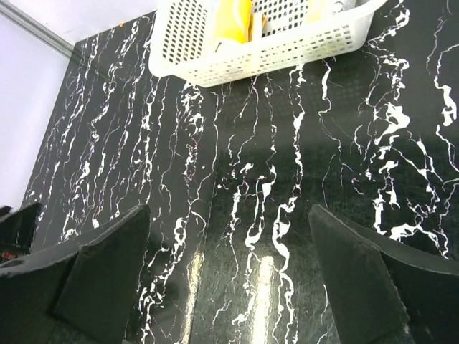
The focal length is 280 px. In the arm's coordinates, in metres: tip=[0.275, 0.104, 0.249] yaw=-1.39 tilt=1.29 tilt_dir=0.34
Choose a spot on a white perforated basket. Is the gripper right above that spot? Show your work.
White perforated basket: at (290, 42)
Going straight down, the gripper lands at: (324, 253)
Offset right in the image ≈ 0.008 m, after correcting for the viewing angle (in raw pixels, the point is left of the landing spot)
Offset up in the image ≈ 0.257 m
Image right, in the arm's axes = (cos(yaw), sin(yaw)) = (cos(-1.39), sin(-1.39)) = (0.180, -0.984)
Image up, in the arm's axes = (-sin(yaw), cos(yaw)) = (0.984, 0.180)
Move = offset right × image right + offset up × image up = 0.008 × (0.180, -0.984) + 0.257 × (0.984, 0.180) = (0.254, 0.038) m
New position = tip + move = (0.275, 0.104) + (0.254, 0.038) = (0.529, 0.142) m
Distance to move = √(0.254² + 0.038²) = 0.257 m
Lined up (within 0.02 m)? 0.257 ≥ 0.02, so no
